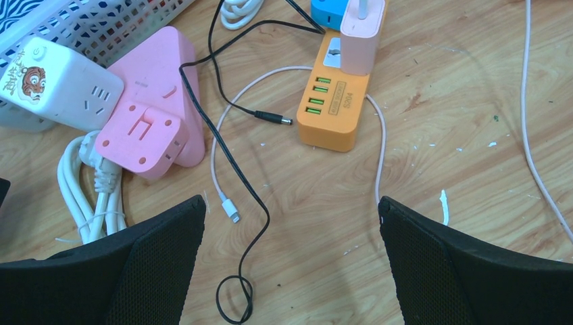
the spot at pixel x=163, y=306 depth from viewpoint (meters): 0.103
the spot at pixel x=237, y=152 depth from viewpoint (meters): 0.272
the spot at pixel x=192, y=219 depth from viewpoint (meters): 0.132
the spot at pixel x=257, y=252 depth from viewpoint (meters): 0.234
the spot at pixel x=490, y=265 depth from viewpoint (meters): 0.064
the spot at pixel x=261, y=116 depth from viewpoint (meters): 0.272
